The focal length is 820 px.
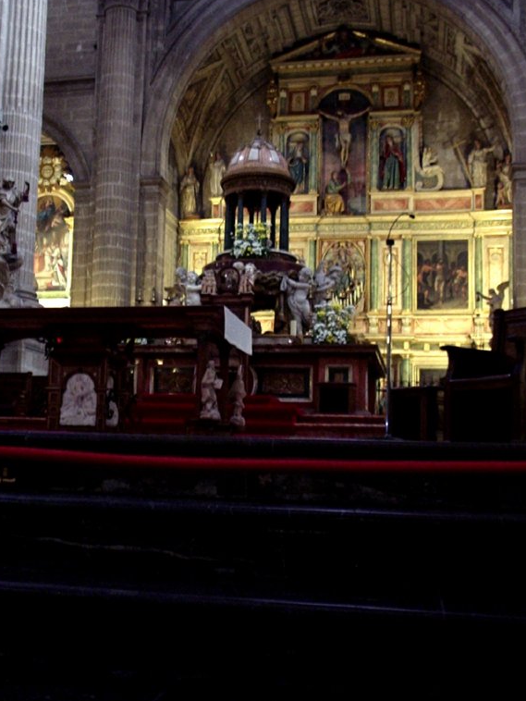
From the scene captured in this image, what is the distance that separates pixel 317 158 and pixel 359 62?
269 cm

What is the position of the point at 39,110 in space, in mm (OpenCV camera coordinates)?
(-2942, -3154, 10785)

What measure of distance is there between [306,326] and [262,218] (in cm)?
300

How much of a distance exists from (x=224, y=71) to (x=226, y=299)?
1335cm

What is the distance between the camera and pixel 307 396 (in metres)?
9.84

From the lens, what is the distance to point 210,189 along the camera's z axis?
21932 millimetres

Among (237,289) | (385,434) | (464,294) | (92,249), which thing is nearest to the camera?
(385,434)

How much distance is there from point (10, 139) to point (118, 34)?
27.7 ft

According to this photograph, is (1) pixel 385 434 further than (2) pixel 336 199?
No

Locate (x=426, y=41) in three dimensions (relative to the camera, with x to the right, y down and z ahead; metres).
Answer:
(4.10, -7.75, 20.66)

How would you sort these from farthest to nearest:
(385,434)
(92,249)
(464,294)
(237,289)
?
(464,294) → (92,249) → (237,289) → (385,434)

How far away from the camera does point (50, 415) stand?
6201 mm

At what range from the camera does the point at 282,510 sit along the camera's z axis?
263cm

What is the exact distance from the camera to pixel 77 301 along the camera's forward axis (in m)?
17.1

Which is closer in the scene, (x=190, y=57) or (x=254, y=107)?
(x=190, y=57)

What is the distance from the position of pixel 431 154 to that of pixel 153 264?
8.46 metres

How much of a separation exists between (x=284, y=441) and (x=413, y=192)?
1890 cm

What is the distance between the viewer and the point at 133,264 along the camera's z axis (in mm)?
17094

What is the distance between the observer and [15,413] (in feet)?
27.5

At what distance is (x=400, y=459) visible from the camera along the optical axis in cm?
307

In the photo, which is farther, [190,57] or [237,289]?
[190,57]

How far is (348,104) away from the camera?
22.0 meters

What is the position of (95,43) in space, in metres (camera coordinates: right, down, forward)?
(-3.71, -6.82, 18.22)
